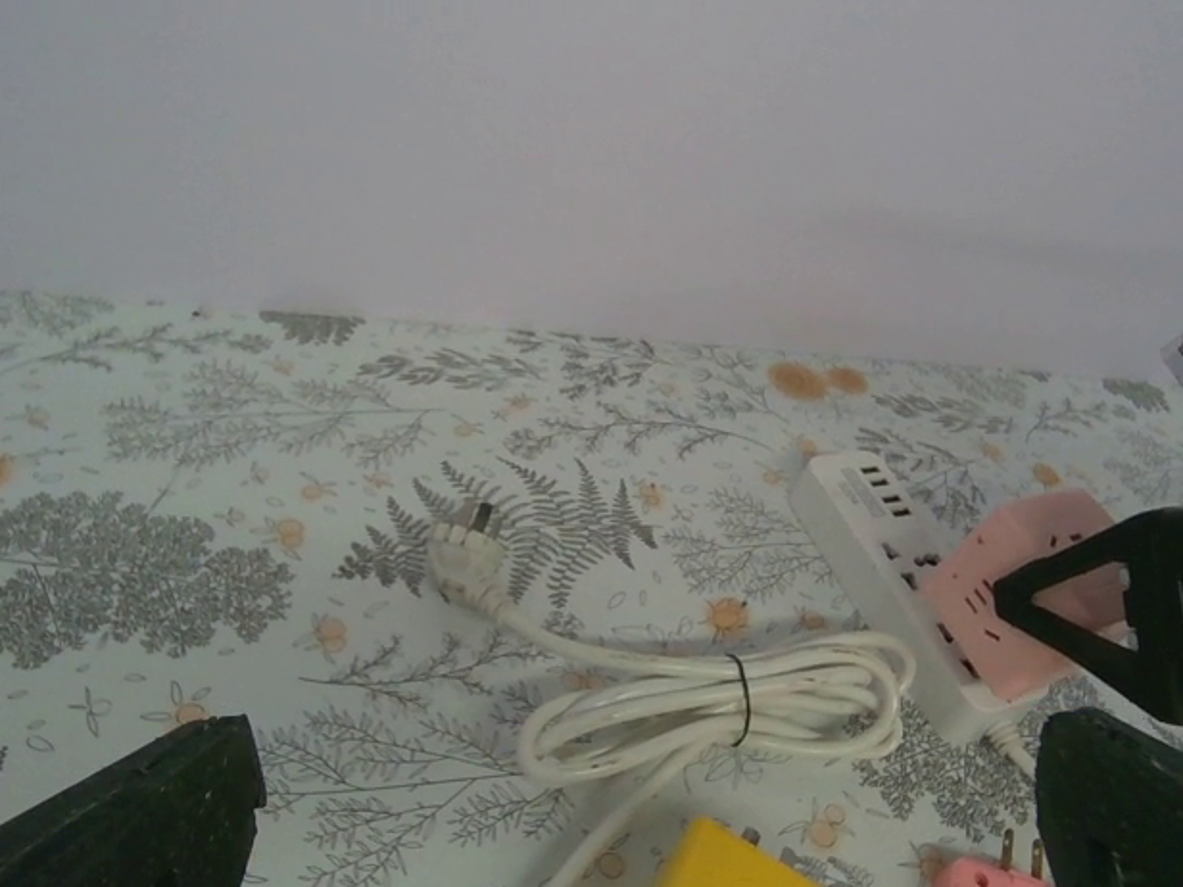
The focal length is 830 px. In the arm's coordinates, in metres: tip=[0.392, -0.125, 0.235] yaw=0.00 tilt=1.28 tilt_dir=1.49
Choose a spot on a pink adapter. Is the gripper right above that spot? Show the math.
Pink adapter: pixel (989, 553)
Spot straight below the gripper: below the picture
Gap right in the picture: about 0.180 m
Gap up in the picture: about 0.179 m
Picture right, in the arm's axes = (cos(yaw), sin(yaw)) = (cos(0.00), sin(0.00)) = (1.000, 0.000)
Picture up, in the arm's axes = (-sin(yaw), cos(yaw)) = (0.000, 1.000)
Move = gap right * picture right + gap up * picture up = 0.180 * (1.000, 0.000) + 0.179 * (0.000, 1.000) = (0.180, 0.179) m
New position = tip + move = (0.392, -0.125) + (0.180, 0.179) = (0.572, 0.054) m
Length of the move = sqrt(0.180^2 + 0.179^2) = 0.254 m
Lined up (within 0.02 m)? 0.254 >= 0.02, so no
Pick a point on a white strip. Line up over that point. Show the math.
White strip: pixel (872, 540)
Spot straight below the gripper: below the picture
Gap right in the picture: about 0.168 m
Gap up in the picture: about 0.237 m
Picture right, in the arm's axes = (cos(yaw), sin(yaw)) = (cos(0.00), sin(0.00)) = (1.000, 0.000)
Picture up, in the arm's axes = (-sin(yaw), cos(yaw)) = (0.000, 1.000)
Move = gap right * picture right + gap up * picture up = 0.168 * (1.000, 0.000) + 0.237 * (0.000, 1.000) = (0.168, 0.237) m
New position = tip + move = (0.392, -0.125) + (0.168, 0.237) = (0.560, 0.112) m
Length of the move = sqrt(0.168^2 + 0.237^2) = 0.291 m
Lined up already (within 0.02 m)? 0.291 >= 0.02, so no
